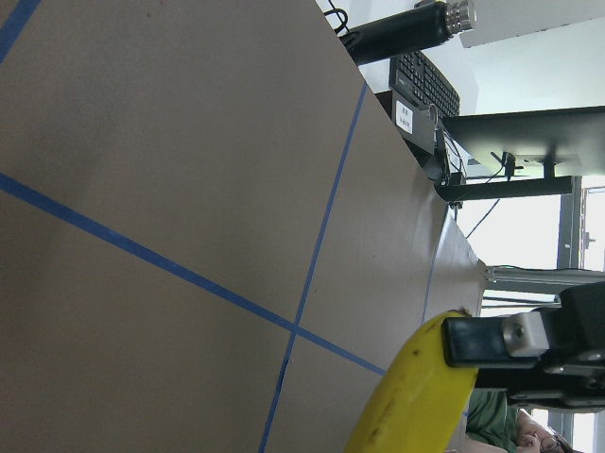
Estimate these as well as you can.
Please compare the point at x=177, y=61 and the point at x=45, y=58 and say which is nearer to the camera.
The point at x=45, y=58.
Is the point at x=158, y=394 further away from the camera than the point at x=347, y=218? Reply YES or NO.
NO.
i need the depth for the point at x=59, y=350
31.8 cm.
Judging from the image, how far is the point at x=177, y=61 from the point at x=261, y=421?
38.8 cm.
Let me know the depth of the point at x=261, y=421.
49.4 cm.
